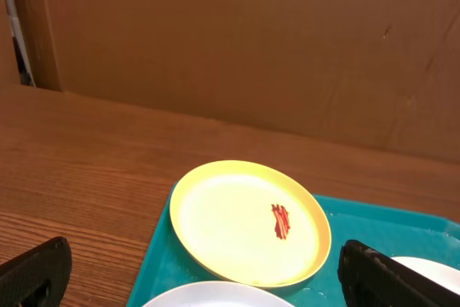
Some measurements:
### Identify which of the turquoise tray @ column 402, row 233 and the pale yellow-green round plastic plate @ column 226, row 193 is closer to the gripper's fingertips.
The pale yellow-green round plastic plate.

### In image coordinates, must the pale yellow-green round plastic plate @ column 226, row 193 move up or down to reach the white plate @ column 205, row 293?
Down.

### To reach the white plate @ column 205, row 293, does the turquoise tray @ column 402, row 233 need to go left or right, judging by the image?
Left.

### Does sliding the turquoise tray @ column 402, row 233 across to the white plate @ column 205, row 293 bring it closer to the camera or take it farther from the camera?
Closer.

